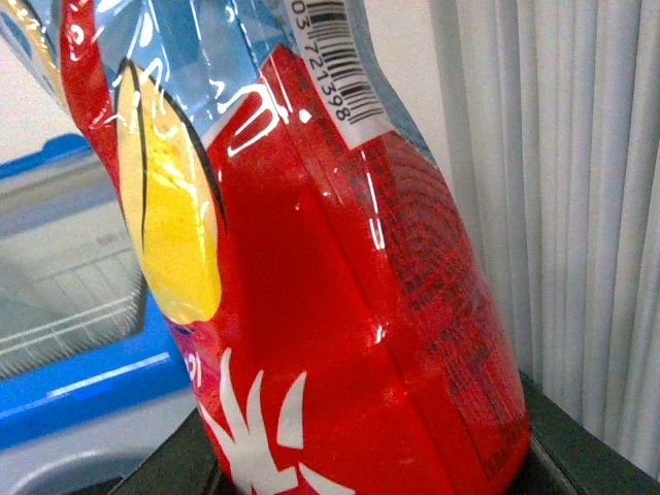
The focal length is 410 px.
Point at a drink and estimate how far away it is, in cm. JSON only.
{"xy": [330, 290], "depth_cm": 6.0}
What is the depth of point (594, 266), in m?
0.441
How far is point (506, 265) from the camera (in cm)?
67.9
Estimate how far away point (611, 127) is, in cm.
35.3
